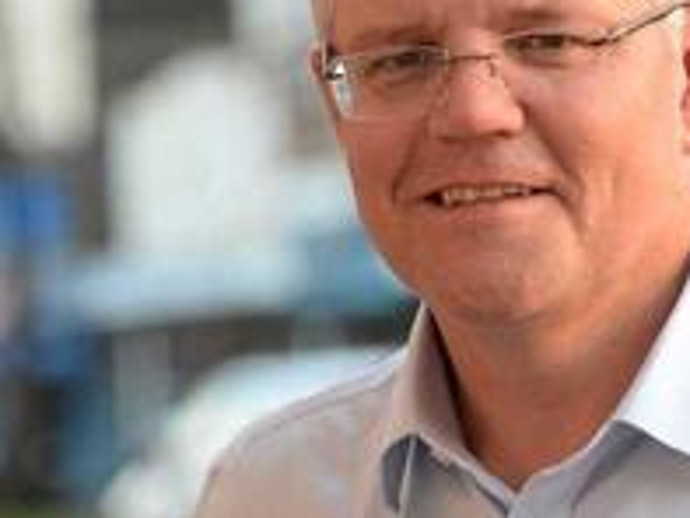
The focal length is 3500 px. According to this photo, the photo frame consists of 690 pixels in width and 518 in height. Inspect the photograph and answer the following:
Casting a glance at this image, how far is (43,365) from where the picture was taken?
4128 centimetres

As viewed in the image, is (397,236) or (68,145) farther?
(68,145)

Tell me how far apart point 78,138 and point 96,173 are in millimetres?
4095

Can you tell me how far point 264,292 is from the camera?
44067 millimetres

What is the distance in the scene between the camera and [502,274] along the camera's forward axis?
8.44ft

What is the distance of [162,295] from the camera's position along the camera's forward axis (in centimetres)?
4805

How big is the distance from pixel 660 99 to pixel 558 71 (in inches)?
3.8

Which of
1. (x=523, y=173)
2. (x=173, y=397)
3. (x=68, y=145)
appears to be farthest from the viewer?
(x=68, y=145)

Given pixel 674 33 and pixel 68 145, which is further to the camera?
pixel 68 145

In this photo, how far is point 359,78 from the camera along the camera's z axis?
2618 mm

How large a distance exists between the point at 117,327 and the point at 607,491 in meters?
52.1

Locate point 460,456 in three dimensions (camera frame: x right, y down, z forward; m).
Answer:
(0.09, 0.15, 2.66)

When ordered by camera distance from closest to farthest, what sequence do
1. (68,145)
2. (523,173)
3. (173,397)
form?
(523,173)
(173,397)
(68,145)

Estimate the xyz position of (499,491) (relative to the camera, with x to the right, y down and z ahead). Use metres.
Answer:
(0.12, 0.18, 2.65)

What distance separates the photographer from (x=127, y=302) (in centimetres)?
4960

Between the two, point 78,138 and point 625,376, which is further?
point 78,138

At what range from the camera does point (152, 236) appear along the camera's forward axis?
64464 millimetres

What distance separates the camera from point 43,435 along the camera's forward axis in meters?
40.7

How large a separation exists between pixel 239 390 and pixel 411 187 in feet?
60.9

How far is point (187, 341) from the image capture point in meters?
53.5

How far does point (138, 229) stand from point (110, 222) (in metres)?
6.35

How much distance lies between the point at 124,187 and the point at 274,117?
1377cm

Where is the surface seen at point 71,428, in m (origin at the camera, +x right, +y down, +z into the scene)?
(-4.33, 2.69, 55.40)
